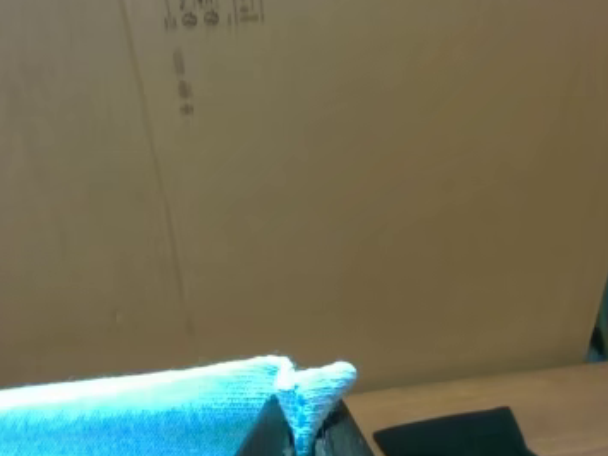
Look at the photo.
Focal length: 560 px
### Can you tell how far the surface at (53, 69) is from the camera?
61.7 cm.

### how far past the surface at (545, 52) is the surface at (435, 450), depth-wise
14.0 cm.

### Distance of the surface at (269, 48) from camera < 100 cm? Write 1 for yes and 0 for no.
1

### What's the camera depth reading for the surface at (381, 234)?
77.5 cm.

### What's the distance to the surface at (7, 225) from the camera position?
71.3 cm.

